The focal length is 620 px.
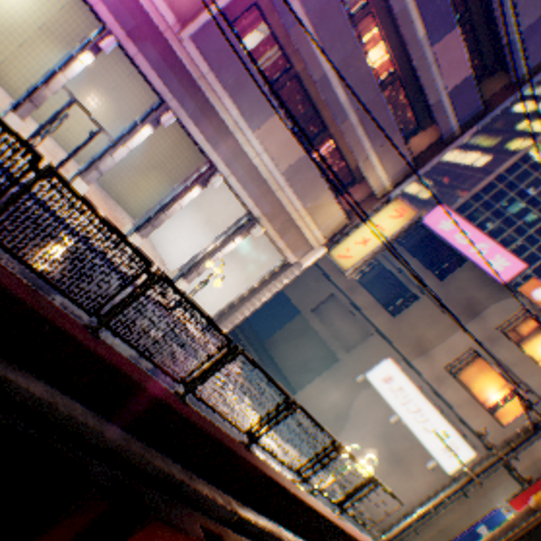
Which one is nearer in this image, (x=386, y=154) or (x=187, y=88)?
(x=187, y=88)

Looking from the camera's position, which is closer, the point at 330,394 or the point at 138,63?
the point at 138,63

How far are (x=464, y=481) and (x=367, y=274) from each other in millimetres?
19272

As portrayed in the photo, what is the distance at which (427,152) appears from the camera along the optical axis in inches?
961

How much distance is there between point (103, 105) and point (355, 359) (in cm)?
1775

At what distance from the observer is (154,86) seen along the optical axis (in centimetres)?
1741

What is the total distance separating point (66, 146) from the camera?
24886 millimetres

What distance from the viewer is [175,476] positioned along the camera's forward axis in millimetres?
9794

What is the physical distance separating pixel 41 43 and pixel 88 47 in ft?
24.8

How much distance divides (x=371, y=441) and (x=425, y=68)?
55.6 feet

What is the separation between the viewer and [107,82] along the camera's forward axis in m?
24.2

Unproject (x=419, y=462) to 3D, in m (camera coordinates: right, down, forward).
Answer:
(6.29, 8.44, 28.62)

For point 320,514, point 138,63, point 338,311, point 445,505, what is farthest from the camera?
point 338,311

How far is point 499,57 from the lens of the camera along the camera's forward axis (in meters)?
24.6

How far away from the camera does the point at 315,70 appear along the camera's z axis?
19.5 meters

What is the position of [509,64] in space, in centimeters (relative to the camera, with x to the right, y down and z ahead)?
(821, -729, 2338)

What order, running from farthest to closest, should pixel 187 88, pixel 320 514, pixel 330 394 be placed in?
pixel 330 394
pixel 187 88
pixel 320 514

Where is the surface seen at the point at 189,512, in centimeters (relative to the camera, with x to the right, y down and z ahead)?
(-141, 403, 1025)

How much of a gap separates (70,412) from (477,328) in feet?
85.3

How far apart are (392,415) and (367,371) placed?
276cm

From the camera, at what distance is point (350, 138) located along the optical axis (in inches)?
858

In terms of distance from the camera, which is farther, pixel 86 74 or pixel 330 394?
pixel 330 394

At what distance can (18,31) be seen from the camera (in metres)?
21.5
